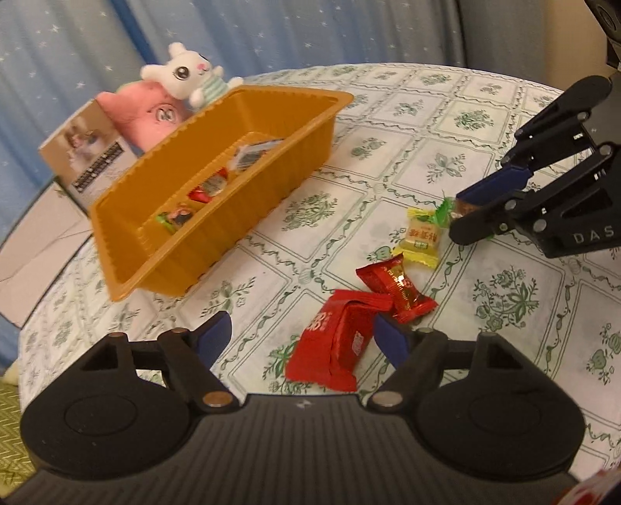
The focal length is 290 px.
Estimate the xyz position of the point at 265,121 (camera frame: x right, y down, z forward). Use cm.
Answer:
(-5.0, -16.6, 36.0)

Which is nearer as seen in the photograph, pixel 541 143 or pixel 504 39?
pixel 541 143

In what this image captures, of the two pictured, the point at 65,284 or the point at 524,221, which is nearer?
the point at 524,221

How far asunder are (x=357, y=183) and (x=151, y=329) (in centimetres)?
23.3

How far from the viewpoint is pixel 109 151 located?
0.404 m

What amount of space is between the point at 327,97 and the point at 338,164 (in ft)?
0.231

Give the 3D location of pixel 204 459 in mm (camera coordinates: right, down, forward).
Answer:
(-18, 39, 40)

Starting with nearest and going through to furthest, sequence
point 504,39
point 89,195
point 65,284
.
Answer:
point 65,284 → point 89,195 → point 504,39

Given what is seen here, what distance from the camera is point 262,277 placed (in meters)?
0.229

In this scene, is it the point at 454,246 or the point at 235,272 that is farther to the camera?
the point at 235,272

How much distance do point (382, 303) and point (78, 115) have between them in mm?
518

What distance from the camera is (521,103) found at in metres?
0.257

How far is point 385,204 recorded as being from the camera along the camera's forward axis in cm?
23.2

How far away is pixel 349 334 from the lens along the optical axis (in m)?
0.152

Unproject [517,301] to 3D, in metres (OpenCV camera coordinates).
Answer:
(0.136, 0.035, 0.144)

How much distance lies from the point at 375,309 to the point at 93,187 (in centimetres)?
49.6

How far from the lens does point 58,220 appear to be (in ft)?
1.166

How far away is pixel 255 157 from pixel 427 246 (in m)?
0.209

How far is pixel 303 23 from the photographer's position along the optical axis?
712 millimetres

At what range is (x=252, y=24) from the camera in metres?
0.662

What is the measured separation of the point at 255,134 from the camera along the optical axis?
0.385 m

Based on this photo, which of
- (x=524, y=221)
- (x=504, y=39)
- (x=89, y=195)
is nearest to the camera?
(x=524, y=221)

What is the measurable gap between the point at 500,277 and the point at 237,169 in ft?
0.914
